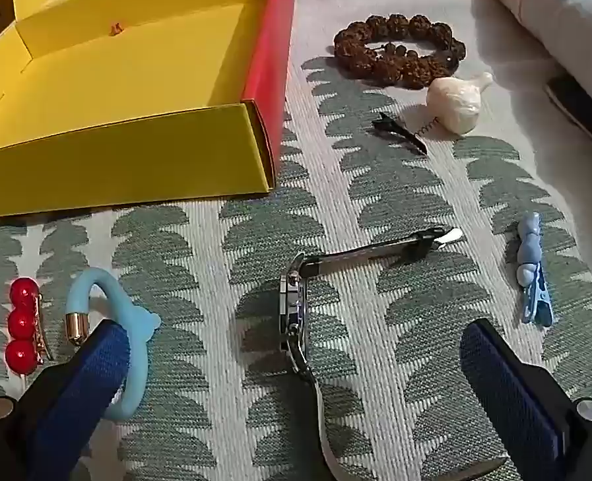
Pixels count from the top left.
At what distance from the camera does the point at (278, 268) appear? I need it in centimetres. 18.4 cm, roughly.
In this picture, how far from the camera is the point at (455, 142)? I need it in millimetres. It's 210 mm away.
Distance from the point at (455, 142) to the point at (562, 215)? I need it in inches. Just about 2.9 in.
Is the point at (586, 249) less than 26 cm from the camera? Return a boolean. True
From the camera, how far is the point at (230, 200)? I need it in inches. Looks like 7.9 in.
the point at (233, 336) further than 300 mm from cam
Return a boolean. False
